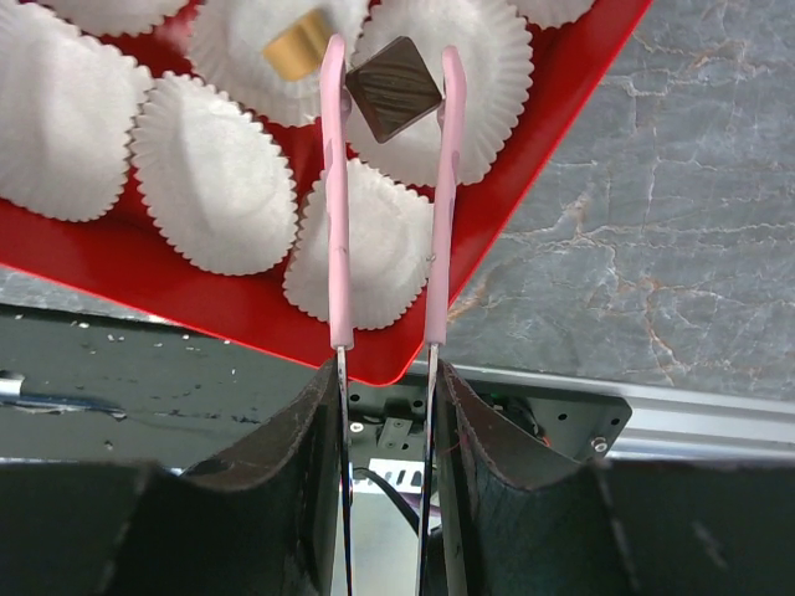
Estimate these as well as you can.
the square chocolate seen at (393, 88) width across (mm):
25
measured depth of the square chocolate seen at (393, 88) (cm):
15.4
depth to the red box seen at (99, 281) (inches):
7.5
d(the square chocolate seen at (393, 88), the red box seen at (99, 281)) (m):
0.135
